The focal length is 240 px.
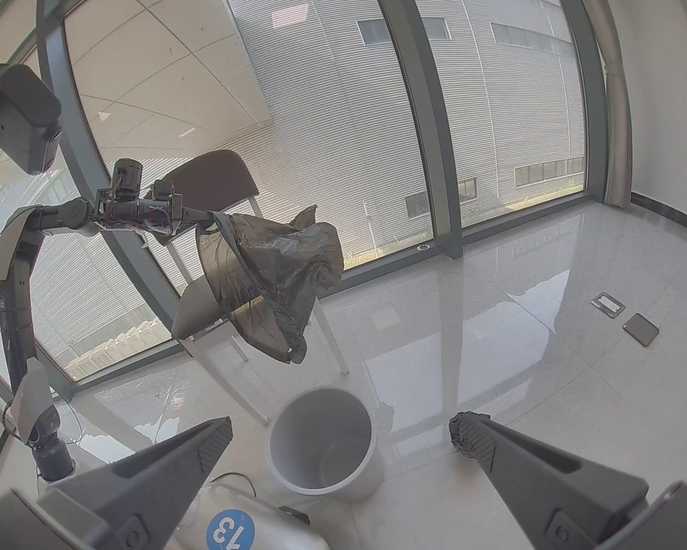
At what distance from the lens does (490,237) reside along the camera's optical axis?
4.137 feet

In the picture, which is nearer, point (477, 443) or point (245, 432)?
point (477, 443)

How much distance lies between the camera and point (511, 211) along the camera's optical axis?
133.1 cm

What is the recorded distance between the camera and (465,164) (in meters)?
1.142

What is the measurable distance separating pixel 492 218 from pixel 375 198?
0.768m

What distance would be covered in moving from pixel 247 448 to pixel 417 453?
1.723 feet

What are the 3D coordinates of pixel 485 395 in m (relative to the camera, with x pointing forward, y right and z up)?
(0.564, 0.405, -0.329)

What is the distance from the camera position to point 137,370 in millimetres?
1136

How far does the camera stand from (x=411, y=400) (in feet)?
2.075

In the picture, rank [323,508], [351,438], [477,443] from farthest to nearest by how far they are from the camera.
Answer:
[351,438] > [323,508] > [477,443]

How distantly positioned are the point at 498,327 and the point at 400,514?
0.660 m

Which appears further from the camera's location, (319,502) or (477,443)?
(319,502)

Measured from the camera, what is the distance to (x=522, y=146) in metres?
1.145

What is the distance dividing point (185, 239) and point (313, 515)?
4.021 ft

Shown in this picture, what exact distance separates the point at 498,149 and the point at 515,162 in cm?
16.6

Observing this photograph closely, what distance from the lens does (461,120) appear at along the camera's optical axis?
3.398 ft

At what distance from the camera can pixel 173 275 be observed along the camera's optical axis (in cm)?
109.1

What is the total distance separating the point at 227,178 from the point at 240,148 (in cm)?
29.3

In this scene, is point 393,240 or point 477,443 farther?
point 393,240

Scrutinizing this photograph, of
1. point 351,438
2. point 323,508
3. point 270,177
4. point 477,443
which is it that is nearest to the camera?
point 477,443

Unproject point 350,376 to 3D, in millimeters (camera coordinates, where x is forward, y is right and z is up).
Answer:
(774, 24, -346)

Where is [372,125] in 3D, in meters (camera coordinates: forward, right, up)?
(1.010, 0.132, 0.683)

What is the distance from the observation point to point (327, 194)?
110.7 cm
